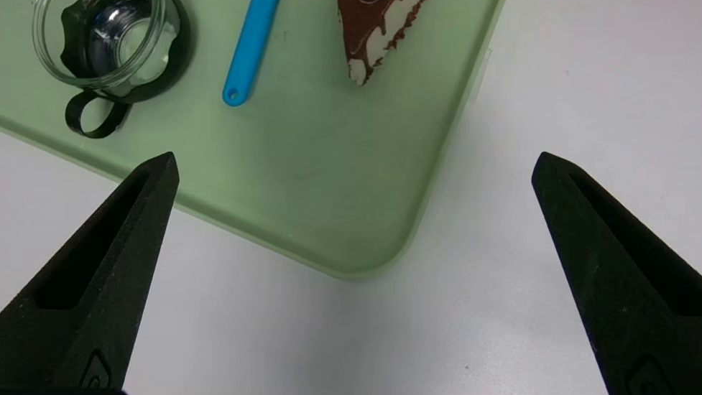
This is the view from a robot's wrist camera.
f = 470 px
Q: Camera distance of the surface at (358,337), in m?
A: 0.250
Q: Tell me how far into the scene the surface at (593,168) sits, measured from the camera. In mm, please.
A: 240
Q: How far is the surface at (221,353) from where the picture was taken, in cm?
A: 26.0
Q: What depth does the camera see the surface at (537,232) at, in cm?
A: 24.1
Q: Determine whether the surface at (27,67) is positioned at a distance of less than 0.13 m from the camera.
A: no
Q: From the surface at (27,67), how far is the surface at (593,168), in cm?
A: 34.8
